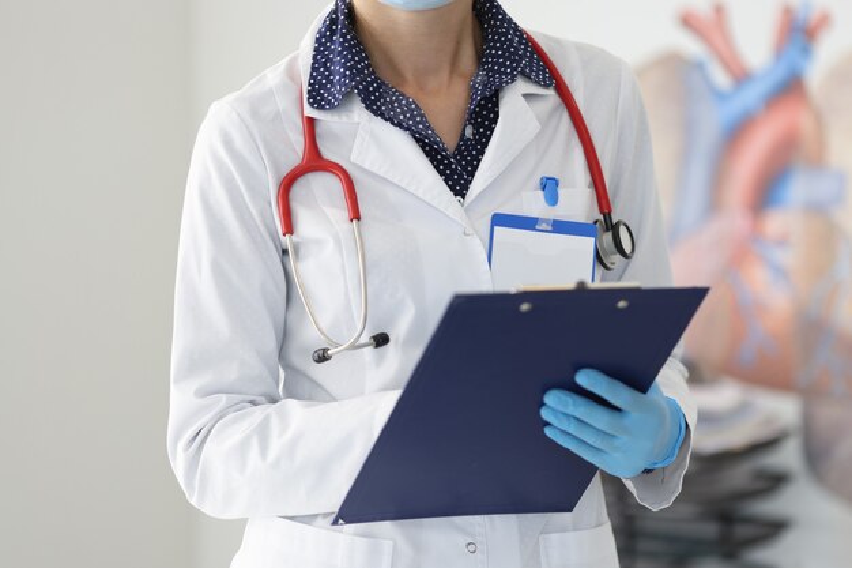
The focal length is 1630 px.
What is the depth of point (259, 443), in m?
1.505
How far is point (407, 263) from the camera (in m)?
1.544
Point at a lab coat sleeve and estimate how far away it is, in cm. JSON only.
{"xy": [645, 267], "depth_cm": 169.0}
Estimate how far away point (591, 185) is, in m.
1.628
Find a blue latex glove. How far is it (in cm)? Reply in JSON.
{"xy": [615, 428], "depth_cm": 142.9}
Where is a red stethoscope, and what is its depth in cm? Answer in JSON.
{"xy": [313, 164], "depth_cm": 155.9}
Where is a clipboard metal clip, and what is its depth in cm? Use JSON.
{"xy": [580, 286], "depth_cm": 128.1}
